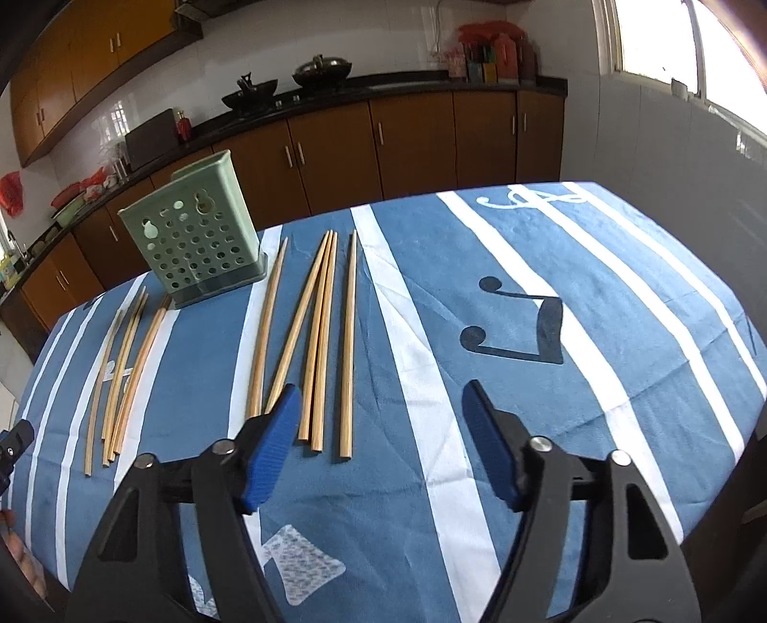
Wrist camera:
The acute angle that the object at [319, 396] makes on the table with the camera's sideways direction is 87 degrees.
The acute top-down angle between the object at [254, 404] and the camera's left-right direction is 82 degrees.
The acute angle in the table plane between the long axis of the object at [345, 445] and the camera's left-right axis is 88 degrees.
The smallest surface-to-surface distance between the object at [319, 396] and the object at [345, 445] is 1.2 centimetres.
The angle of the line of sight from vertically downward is 46 degrees.
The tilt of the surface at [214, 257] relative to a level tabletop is 87 degrees.
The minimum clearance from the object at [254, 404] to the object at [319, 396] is 4.2 centimetres.
